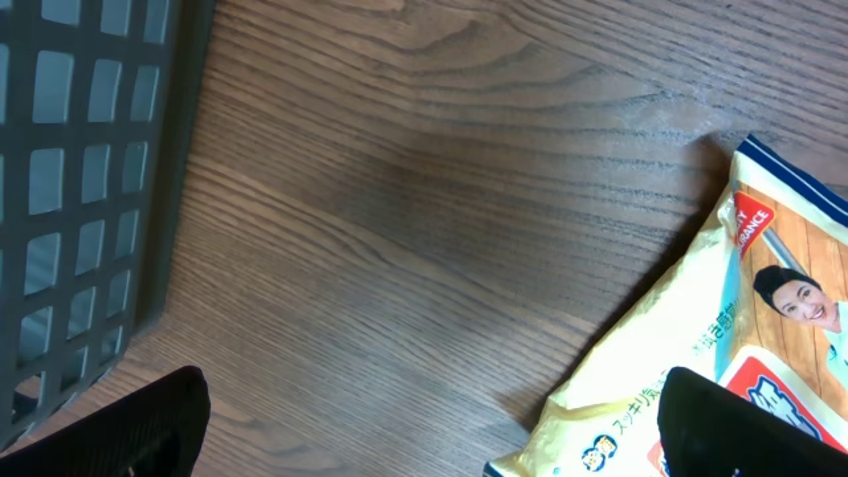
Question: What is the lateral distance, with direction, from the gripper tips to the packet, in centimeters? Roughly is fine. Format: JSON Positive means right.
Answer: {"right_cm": 14}

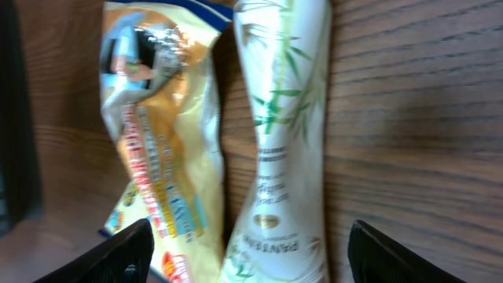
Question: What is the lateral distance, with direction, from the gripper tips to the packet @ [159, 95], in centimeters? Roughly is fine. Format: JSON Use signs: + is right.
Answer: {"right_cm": -5}

